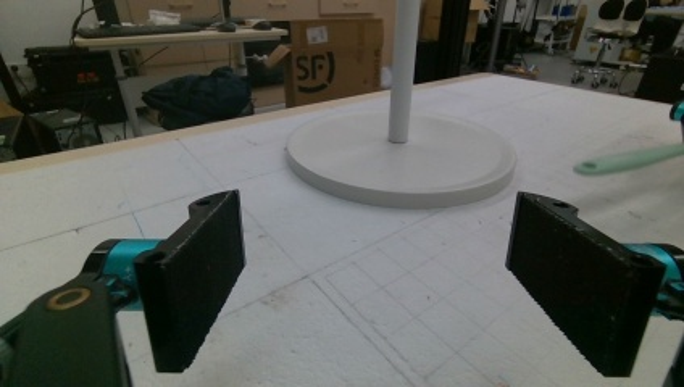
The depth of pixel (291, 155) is 0.300 metres.
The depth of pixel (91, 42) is 1.333 metres.
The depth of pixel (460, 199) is 0.252 metres.
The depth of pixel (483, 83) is 0.630 metres.
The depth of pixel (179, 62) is 2.070 metres.
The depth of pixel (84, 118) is 1.436 metres.
